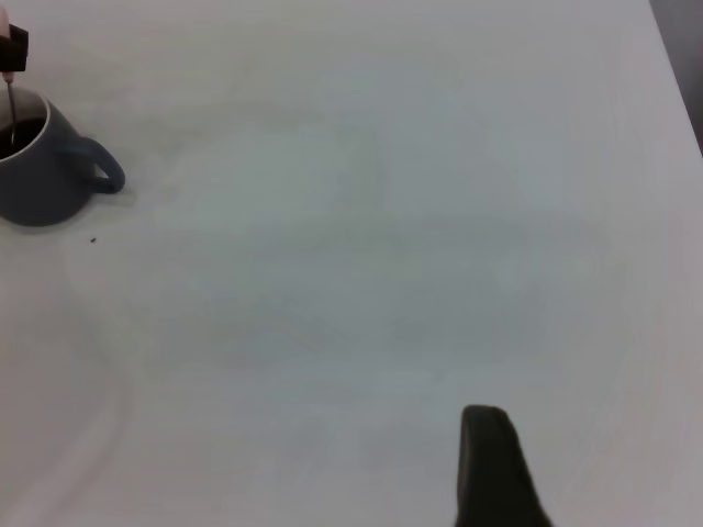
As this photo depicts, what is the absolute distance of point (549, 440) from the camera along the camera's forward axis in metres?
0.421

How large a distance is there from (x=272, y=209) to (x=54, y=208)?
0.546 feet

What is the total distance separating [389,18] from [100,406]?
0.428 metres

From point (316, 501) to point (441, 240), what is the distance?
0.208m

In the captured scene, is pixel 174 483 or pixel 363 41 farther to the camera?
pixel 363 41

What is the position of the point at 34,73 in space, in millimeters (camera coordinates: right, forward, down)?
(-282, 612, -178)

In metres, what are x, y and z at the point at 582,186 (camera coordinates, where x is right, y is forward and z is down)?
(0.185, 0.523, -0.065)

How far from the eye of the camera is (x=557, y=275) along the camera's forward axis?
0.483 meters

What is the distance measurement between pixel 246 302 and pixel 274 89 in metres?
0.213

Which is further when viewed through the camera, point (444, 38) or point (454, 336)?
point (444, 38)

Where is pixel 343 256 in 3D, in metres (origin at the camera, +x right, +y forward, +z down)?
(-0.002, 0.500, -0.010)

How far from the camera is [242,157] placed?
553mm

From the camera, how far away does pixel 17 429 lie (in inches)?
17.43

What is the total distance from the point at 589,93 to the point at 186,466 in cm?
43.8

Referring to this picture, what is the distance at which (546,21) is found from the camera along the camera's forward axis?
2.033 feet

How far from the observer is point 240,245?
509 mm

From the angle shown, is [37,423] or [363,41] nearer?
[37,423]

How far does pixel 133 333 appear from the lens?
47.4cm

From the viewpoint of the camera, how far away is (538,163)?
1.760ft

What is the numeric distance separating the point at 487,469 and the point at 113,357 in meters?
0.411

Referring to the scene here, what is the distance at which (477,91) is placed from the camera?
58.0cm
